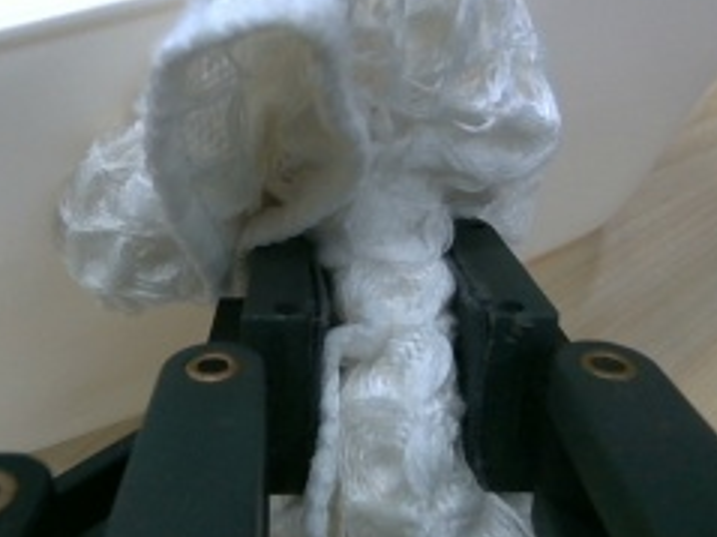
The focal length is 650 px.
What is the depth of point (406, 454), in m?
0.075
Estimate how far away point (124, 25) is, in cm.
8.3
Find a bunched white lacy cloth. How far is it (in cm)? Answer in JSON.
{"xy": [358, 82], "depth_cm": 7.9}
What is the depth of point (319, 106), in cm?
7.6
